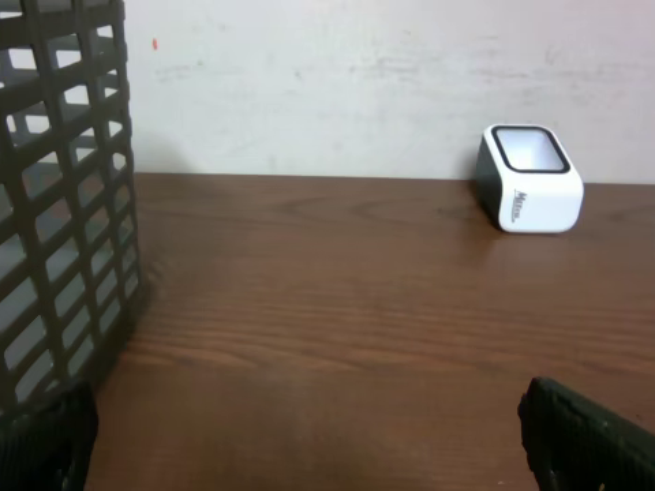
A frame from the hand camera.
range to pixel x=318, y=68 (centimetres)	54.6
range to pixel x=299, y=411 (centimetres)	28.8
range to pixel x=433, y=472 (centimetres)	25.7
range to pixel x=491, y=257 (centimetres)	45.8
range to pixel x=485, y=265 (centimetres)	44.2
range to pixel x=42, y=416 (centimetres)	7.7
